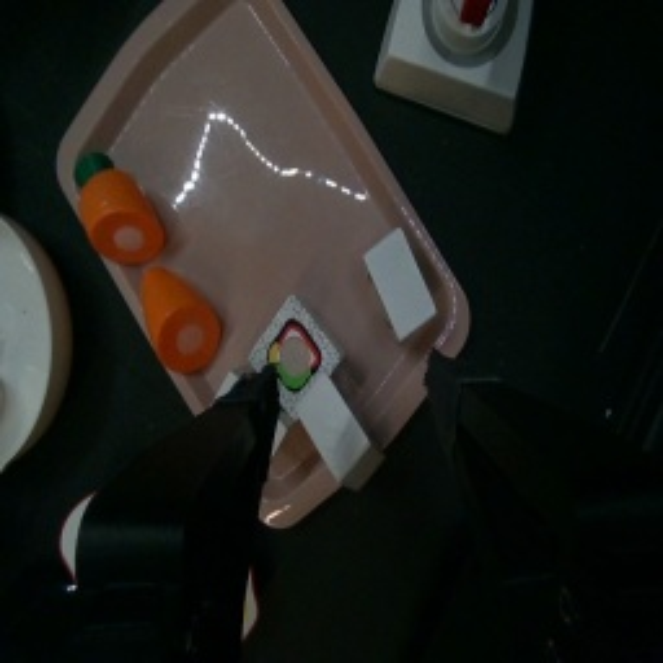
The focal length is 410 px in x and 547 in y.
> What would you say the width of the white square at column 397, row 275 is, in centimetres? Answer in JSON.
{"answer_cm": 2.0}
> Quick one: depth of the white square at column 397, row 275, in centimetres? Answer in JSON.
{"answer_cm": 19.5}
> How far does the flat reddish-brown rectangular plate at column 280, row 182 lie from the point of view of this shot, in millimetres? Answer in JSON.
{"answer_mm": 238}
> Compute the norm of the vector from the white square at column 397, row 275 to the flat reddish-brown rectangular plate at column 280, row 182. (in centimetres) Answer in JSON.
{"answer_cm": 8.7}
